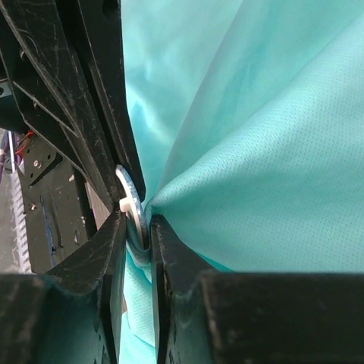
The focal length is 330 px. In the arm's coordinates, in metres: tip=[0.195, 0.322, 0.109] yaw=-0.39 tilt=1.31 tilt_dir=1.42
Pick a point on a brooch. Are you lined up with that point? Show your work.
Brooch: pixel (131, 203)
Spot straight below the gripper: (221, 241)
Offset right in the image ≈ 0.008 m, ignoring height (the point only appears left of the landing spot because of the viewpoint)
Offset up in the image ≈ 0.004 m
Image right, in the arm's axes = (cos(yaw), sin(yaw)) = (cos(-0.39), sin(-0.39)) = (0.925, -0.380)
Image up, in the arm's axes = (-sin(yaw), cos(yaw)) = (0.380, 0.925)
Move = offset right · image right + offset up · image up = 0.008 · (0.925, -0.380) + 0.004 · (0.380, 0.925) = (0.009, 0.001) m
Target = tip + move = (0.195, 0.322) + (0.009, 0.001) = (0.204, 0.323) m
Length of the move = √(0.009² + 0.001²) = 0.009 m
Lined up (within 0.02 m)? 0.009 < 0.02, so yes
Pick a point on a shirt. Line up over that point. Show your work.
Shirt: pixel (292, 151)
Spot straight below the gripper: (221, 241)
Offset right in the image ≈ 0.050 m
Offset up in the image ≈ 0.047 m
Image right, in the arm's axes = (cos(yaw), sin(yaw)) = (cos(-0.39), sin(-0.39)) = (0.925, -0.380)
Image up, in the arm's axes = (-sin(yaw), cos(yaw)) = (0.380, 0.925)
Move = offset right · image right + offset up · image up = 0.050 · (0.925, -0.380) + 0.047 · (0.380, 0.925) = (0.064, 0.024) m
Target = tip + move = (0.195, 0.322) + (0.064, 0.024) = (0.259, 0.346) m
Length of the move = √(0.064² + 0.024²) = 0.068 m
Lined up before the move (within 0.02 m)? 0.068 ≥ 0.02, so no
